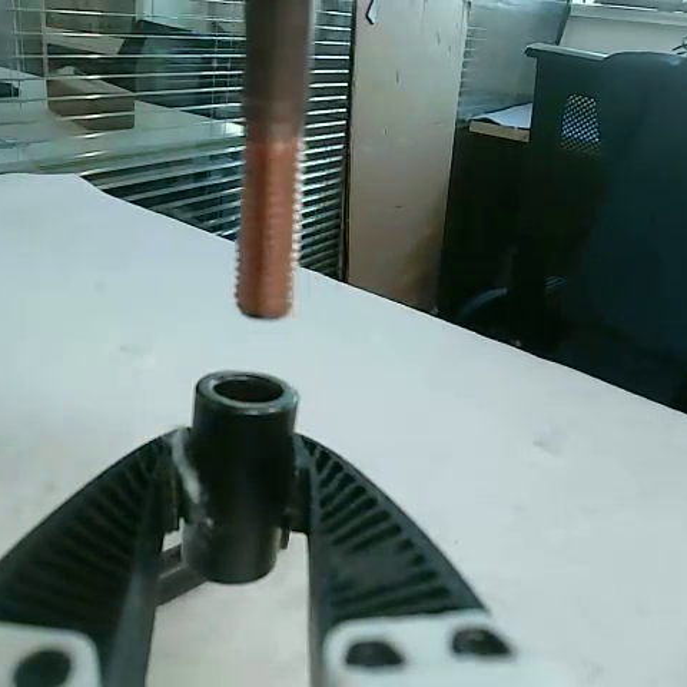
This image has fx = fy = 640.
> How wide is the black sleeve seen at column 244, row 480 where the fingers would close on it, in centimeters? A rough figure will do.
2 cm
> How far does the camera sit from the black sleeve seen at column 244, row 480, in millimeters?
120 mm
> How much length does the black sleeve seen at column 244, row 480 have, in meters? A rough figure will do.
0.04 m
